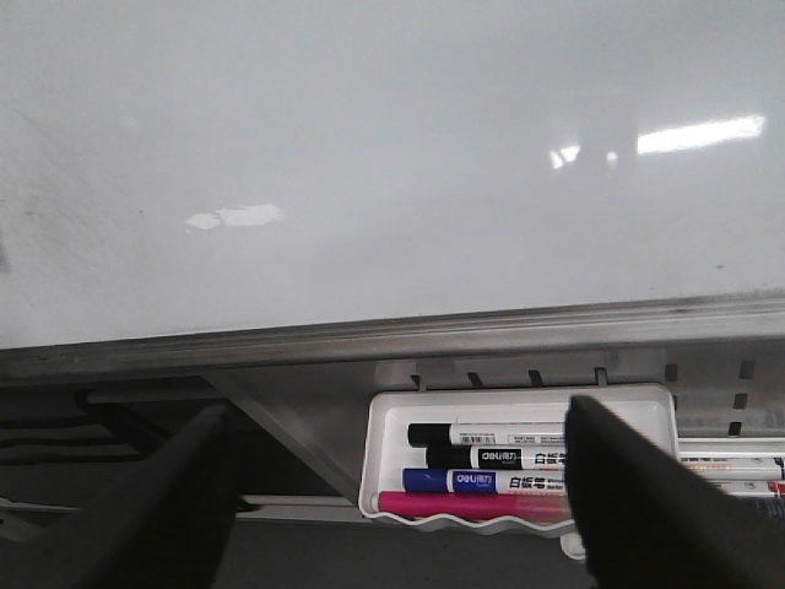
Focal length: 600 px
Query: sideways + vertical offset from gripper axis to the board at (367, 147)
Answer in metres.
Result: Left: 0.011 metres / up: 0.033 metres.
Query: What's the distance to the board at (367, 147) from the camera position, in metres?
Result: 0.264 metres.
